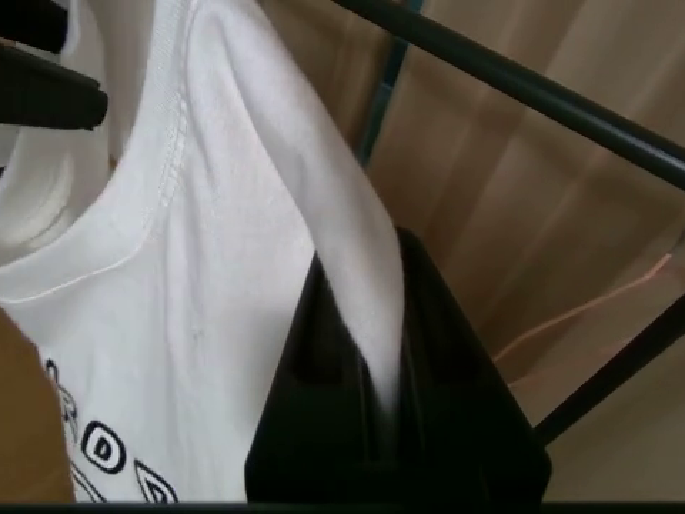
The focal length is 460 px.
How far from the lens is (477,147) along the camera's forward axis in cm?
59.1

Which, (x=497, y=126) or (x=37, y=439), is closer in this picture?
(x=497, y=126)

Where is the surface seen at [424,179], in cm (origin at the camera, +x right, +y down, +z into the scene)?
(11.7, -11.1, 66.2)

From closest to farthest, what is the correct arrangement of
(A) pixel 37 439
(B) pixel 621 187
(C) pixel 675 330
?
1. (C) pixel 675 330
2. (B) pixel 621 187
3. (A) pixel 37 439

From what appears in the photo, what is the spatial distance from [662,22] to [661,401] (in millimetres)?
472

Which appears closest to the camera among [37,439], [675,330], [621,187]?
[675,330]

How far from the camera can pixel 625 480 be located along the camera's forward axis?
715 millimetres

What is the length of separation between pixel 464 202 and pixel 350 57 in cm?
25.0

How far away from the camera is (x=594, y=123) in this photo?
0.30 metres

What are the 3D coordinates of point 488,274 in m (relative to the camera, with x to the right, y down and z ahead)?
(0.217, 0.026, 0.688)

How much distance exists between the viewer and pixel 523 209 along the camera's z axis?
60.0 centimetres

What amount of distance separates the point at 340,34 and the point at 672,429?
0.69 meters

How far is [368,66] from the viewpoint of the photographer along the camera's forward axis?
614 mm

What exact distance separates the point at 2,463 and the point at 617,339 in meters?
1.30

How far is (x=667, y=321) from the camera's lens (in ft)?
1.12

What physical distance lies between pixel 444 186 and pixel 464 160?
0.05 metres

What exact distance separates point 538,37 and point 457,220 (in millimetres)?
262

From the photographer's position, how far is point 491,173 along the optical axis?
0.60 metres

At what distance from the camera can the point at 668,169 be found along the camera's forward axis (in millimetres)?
291

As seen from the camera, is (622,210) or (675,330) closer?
(675,330)

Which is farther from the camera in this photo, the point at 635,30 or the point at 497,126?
the point at 497,126

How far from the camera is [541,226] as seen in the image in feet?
1.96

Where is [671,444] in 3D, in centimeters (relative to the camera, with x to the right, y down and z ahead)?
(45.4, 25.9, 63.7)
